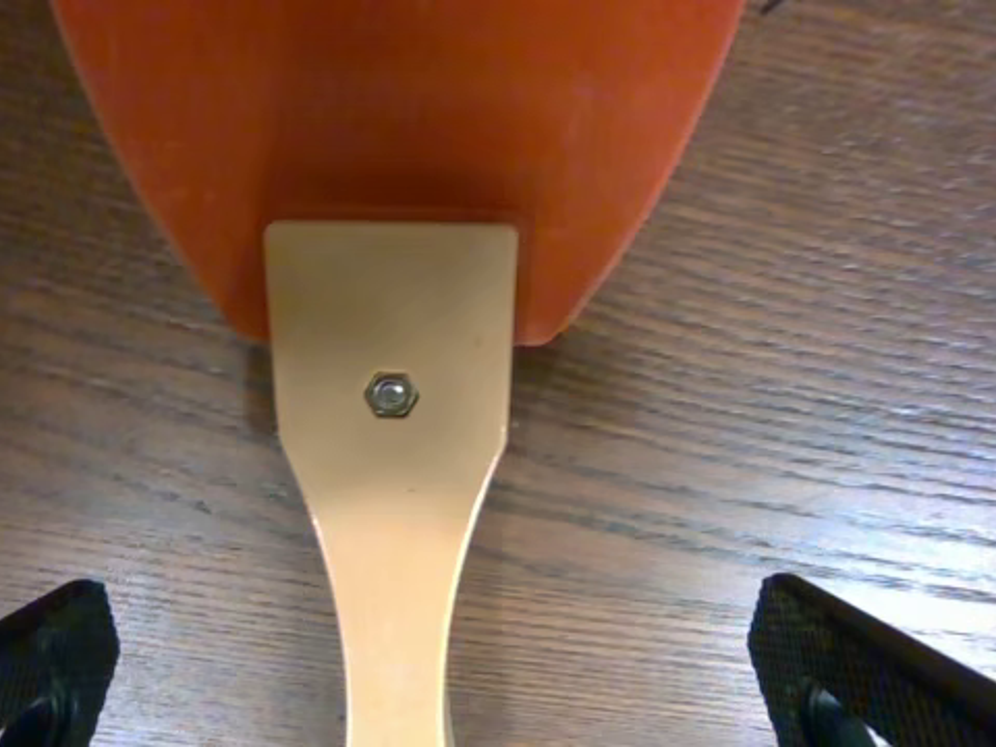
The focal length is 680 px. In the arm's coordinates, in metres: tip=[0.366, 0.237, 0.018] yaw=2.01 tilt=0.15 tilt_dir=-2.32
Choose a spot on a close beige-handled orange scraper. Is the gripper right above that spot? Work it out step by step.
Close beige-handled orange scraper: at (401, 156)
Going straight down, the gripper lands at: (436, 567)
Offset right in the image: about -0.005 m
Offset up in the image: about 0.062 m
Image right, in the arm's axes = (cos(yaw), sin(yaw)) = (cos(2.01), sin(2.01)) = (-0.425, 0.905)
Image up, in the arm's axes = (-sin(yaw), cos(yaw)) = (-0.905, -0.425)
Move = offset right * image right + offset up * image up = -0.005 * (-0.425, 0.905) + 0.062 * (-0.905, -0.425) = (-0.054, -0.031) m
Goal = tip + move = (0.366, 0.237) + (-0.054, -0.031) = (0.312, 0.206) m
Distance to move = sqrt((-0.054)^2 + (-0.031)^2) = 0.062 m
Lined up (within 0.02 m)? 0.062 >= 0.02, so no
